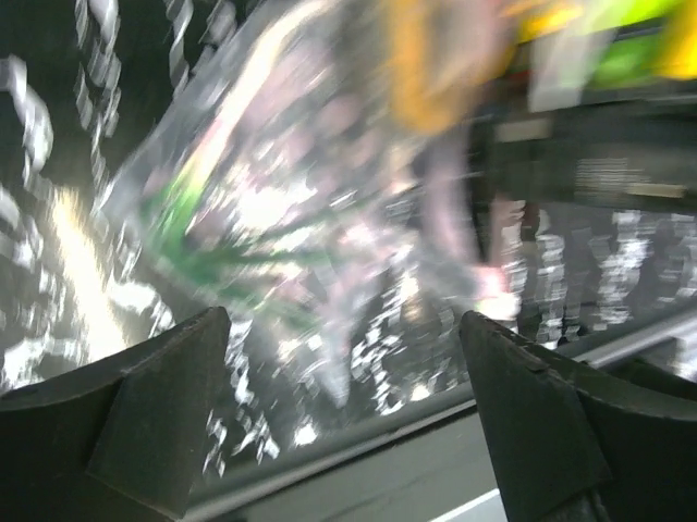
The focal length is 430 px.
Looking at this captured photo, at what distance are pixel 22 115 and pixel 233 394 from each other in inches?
9.46

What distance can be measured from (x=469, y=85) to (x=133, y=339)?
311mm

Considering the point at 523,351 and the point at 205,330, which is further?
the point at 205,330

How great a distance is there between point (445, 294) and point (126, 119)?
299 millimetres

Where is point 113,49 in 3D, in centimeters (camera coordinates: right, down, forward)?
(-14.5, -13.2, 25.8)

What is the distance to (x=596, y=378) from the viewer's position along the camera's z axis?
0.087 meters

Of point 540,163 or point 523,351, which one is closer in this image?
point 523,351

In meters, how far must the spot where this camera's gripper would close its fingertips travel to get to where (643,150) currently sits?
0.143

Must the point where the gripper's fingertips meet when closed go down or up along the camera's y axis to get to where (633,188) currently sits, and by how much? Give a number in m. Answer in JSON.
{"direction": "up", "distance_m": 0.052}

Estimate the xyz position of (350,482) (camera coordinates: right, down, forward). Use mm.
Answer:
(0, 217, 421)

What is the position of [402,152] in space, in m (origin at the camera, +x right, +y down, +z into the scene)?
(0.043, -0.093, 0.352)

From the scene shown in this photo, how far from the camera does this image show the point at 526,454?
9.4cm

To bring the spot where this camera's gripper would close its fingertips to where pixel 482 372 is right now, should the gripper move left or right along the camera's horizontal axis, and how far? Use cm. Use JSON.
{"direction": "right", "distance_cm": 4.1}

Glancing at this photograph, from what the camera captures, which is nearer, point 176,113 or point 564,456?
point 564,456

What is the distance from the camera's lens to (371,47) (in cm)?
31.5

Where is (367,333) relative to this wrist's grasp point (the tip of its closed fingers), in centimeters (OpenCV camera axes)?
(1.8, 4.3, 23.6)

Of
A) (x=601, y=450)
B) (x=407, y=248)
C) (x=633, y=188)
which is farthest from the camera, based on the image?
(x=407, y=248)

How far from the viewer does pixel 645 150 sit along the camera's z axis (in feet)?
0.571

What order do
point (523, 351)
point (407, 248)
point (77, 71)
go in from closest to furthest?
point (523, 351) < point (77, 71) < point (407, 248)

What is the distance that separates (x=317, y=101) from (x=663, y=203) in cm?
22.9

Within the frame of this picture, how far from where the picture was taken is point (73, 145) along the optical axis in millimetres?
262

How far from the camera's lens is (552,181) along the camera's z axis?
0.195 metres

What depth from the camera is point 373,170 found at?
346 millimetres

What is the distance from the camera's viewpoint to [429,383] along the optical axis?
43.1cm

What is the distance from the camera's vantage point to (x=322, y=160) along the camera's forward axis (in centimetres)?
32.7

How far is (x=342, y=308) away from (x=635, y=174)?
0.791ft

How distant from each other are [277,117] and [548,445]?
0.918 feet
